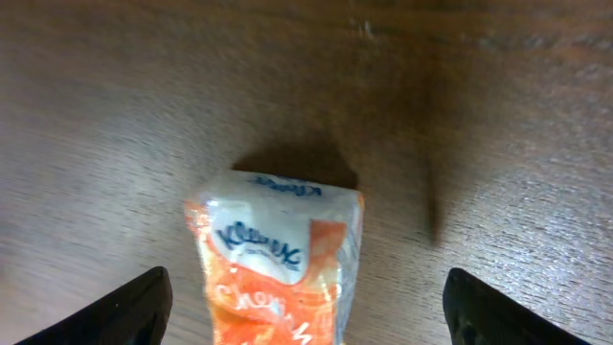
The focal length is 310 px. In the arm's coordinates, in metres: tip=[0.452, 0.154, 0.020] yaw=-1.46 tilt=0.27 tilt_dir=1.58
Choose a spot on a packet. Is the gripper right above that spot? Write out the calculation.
Packet: pixel (275, 225)
Where the gripper would land: (303, 285)
Error right in the picture ≈ -0.008 m
Error up in the picture ≈ 0.022 m
Picture right, in the arm's axes = (cos(yaw), sin(yaw)) = (cos(-1.46), sin(-1.46)) = (0.111, -0.994)
Picture up, in the arm's axes = (-sin(yaw), cos(yaw)) = (0.994, 0.111)
Move = error right * picture right + error up * picture up = -0.008 * (0.111, -0.994) + 0.022 * (0.994, 0.111) = (0.021, 0.010) m
Target = tip + move = (0.452, 0.154) + (0.021, 0.010) = (0.473, 0.164) m
Distance to move = sqrt(0.021^2 + 0.010^2) = 0.023 m
Lined up (within 0.02 m)? 0.023 >= 0.02, so no
